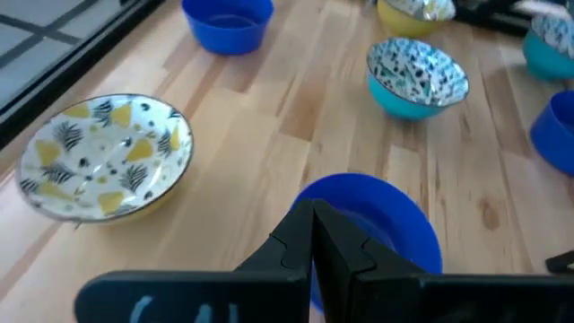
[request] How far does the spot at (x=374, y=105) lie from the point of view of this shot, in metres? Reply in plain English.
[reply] The distance between the lens and the spot at (x=374, y=105) is 0.372 metres.
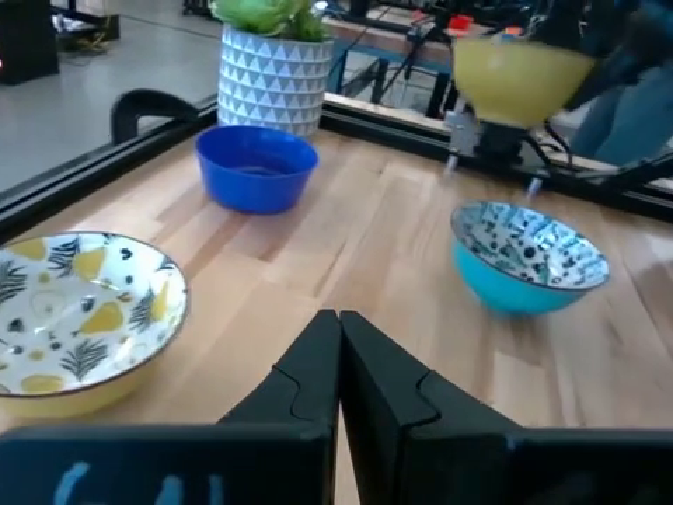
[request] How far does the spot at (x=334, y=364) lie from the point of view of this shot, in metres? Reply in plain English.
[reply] The distance between the lens and the spot at (x=334, y=364) is 0.076 metres.
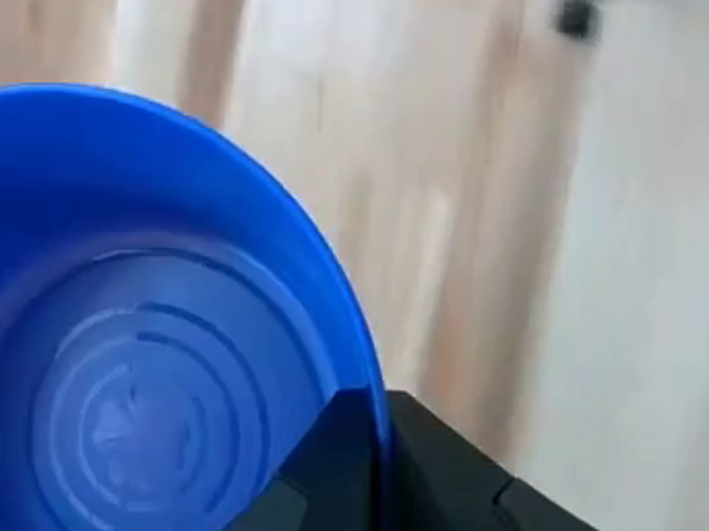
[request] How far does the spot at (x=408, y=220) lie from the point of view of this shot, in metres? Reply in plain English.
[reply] The distance between the lens and the spot at (x=408, y=220) is 0.247 metres.
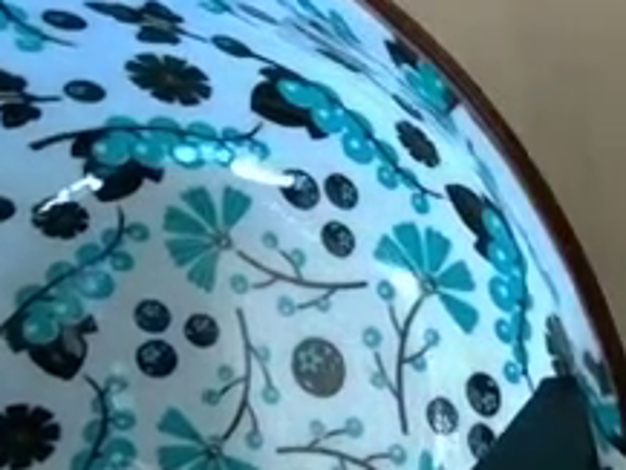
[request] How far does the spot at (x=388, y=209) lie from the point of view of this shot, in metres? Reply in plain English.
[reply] The distance between the lens and the spot at (x=388, y=209) is 0.124 metres.
